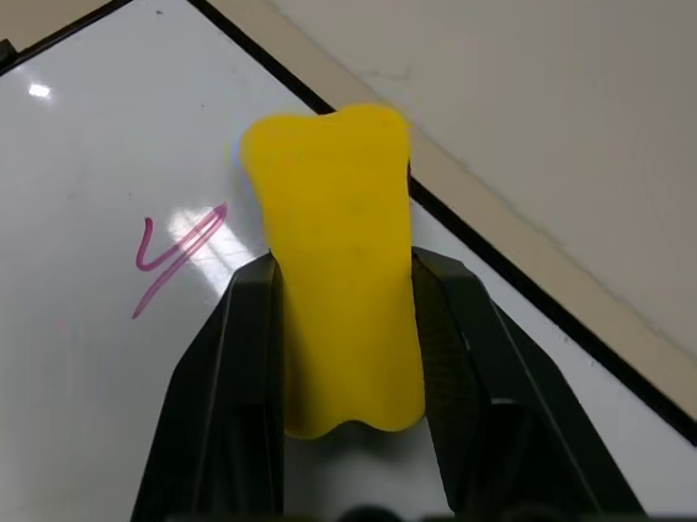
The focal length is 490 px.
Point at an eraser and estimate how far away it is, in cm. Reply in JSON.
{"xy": [340, 276], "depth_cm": 9.3}
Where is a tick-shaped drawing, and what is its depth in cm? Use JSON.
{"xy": [176, 250], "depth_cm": 13.0}
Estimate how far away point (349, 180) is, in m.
0.099
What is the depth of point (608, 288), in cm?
12.0
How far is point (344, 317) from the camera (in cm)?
9.1
